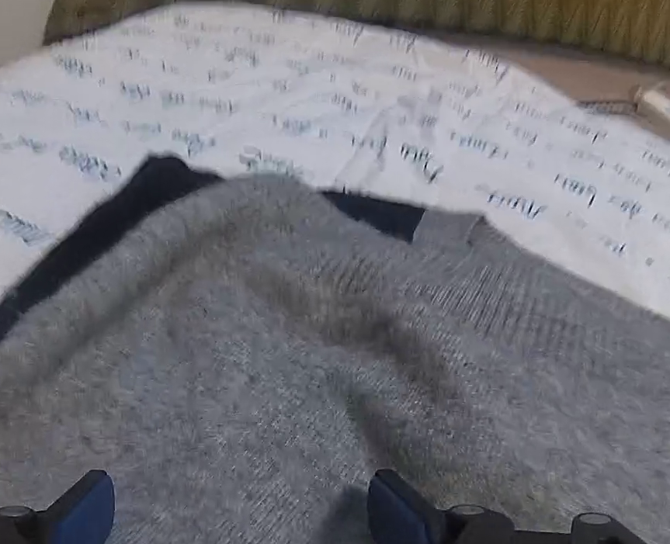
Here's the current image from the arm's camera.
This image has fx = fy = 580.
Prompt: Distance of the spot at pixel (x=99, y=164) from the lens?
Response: 319 mm

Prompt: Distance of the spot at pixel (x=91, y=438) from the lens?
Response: 165 mm

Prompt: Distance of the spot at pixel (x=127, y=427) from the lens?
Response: 172 mm

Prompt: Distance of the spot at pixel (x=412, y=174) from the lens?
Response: 358 mm

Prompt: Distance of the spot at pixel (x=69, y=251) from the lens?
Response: 214 mm

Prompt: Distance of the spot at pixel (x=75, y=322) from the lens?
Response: 180 mm

